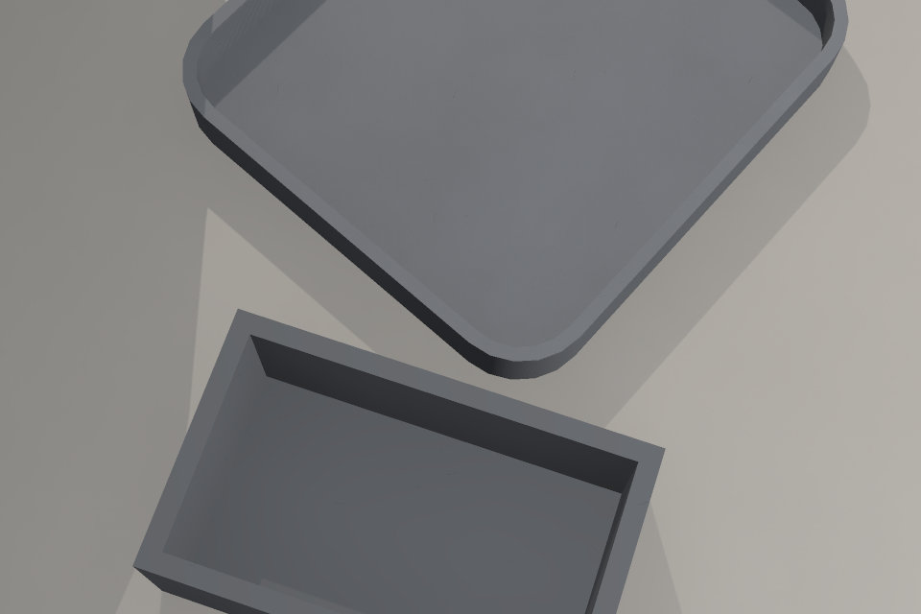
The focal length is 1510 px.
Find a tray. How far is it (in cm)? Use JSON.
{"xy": [389, 491], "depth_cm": 50.5}
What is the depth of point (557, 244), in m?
0.534
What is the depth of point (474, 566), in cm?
49.7
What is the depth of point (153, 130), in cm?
55.0
